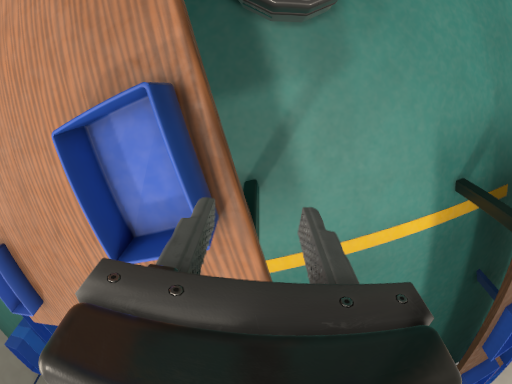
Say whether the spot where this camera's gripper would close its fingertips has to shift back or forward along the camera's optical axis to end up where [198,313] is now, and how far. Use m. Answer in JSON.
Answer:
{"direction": "back", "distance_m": 0.103}

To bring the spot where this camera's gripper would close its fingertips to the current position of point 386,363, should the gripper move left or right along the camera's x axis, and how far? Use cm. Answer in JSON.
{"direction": "right", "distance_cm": 3.1}

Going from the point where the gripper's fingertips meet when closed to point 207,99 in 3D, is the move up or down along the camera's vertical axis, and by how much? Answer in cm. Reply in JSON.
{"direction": "up", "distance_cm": 16.6}

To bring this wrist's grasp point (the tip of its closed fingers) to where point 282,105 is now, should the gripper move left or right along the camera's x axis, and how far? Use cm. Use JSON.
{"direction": "right", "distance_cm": 12.2}

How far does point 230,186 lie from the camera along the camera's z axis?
44.1 cm

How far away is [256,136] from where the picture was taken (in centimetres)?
117.9

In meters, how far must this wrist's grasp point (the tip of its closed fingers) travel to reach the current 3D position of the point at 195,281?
0.095

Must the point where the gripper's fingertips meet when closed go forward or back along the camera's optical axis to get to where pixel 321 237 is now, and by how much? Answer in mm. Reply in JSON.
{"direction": "back", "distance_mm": 38}

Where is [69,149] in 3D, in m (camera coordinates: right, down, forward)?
(-0.312, -0.071, 0.338)

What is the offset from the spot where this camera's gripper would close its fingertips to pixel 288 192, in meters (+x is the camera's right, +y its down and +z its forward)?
(0.166, -0.013, 1.126)

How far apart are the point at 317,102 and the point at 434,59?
735 millimetres

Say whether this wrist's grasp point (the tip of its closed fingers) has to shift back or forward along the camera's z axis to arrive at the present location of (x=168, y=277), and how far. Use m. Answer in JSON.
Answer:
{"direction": "back", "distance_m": 0.092}

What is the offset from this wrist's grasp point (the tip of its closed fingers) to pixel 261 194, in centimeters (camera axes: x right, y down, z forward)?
(2.7, -0.3, 113.3)

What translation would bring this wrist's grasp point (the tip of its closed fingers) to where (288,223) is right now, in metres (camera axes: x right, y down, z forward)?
(0.176, 0.156, 1.198)

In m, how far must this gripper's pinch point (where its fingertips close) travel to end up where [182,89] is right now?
0.304

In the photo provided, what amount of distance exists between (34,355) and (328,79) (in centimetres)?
388.8

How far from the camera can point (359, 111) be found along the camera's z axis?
3.667 feet

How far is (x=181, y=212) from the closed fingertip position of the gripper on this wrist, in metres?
0.320

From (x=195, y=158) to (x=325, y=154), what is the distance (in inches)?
36.44

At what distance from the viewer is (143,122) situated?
38.6 cm
